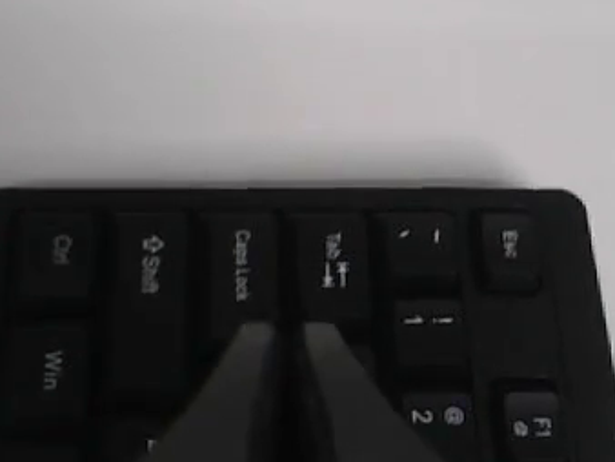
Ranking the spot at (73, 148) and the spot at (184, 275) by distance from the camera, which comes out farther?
spot at (73, 148)
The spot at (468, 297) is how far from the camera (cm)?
19
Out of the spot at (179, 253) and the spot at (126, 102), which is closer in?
spot at (179, 253)
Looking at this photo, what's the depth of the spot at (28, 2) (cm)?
22
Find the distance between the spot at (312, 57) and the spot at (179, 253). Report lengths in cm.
7
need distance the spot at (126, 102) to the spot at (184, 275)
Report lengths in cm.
6
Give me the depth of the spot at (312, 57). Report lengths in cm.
23
